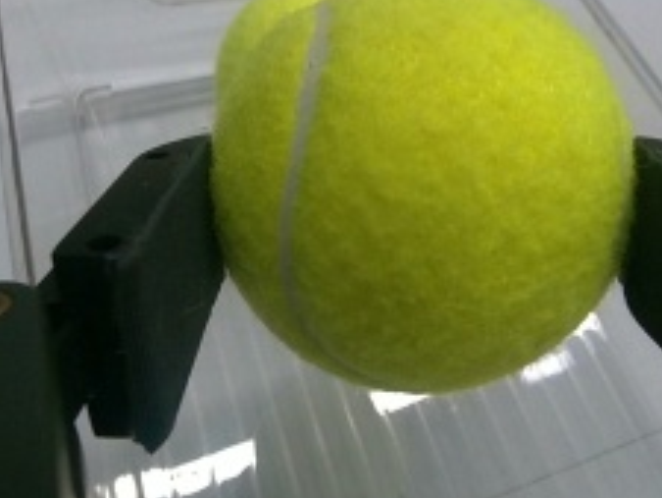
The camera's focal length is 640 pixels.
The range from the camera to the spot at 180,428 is 18 cm.
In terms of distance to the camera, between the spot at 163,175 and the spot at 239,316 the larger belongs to the spot at 239,316.
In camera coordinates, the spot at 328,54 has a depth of 9 cm.
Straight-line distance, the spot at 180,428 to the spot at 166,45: 15 cm.
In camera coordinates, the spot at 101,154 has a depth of 23 cm.
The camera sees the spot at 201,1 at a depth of 26 cm.
